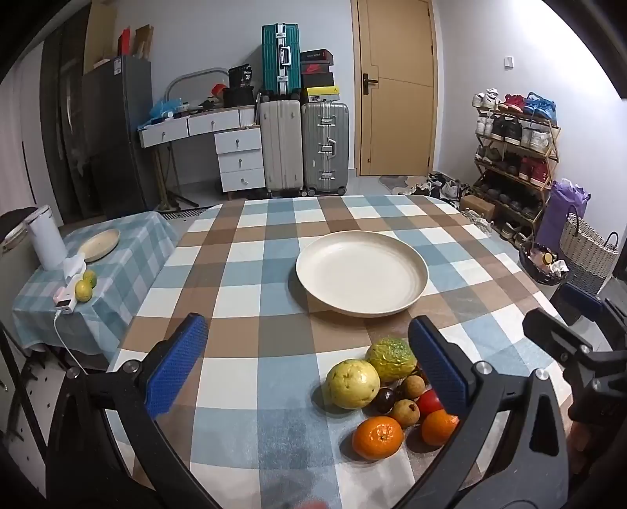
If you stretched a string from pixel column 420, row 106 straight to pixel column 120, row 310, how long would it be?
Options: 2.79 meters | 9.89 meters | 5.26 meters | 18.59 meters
2.79 meters

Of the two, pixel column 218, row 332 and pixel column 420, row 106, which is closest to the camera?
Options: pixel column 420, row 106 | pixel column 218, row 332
pixel column 218, row 332

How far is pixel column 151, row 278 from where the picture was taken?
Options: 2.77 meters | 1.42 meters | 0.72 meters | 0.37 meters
0.72 meters

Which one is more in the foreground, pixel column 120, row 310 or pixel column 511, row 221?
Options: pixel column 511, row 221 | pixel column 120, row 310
pixel column 120, row 310

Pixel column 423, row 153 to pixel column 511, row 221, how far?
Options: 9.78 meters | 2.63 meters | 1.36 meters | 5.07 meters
1.36 meters

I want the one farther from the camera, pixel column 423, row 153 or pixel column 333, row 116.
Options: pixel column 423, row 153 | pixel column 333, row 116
pixel column 423, row 153

